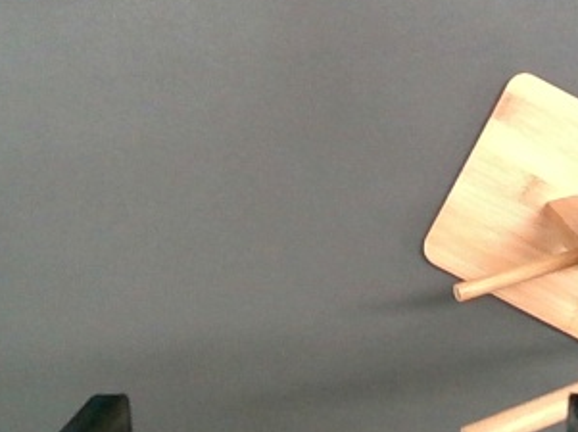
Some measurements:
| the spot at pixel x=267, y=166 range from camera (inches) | 23 |
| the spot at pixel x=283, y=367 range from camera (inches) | 24 |
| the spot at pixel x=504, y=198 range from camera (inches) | 21 |
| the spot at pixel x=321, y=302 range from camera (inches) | 23 |
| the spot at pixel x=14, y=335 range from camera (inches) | 26 |
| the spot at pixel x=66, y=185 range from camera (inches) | 24 |
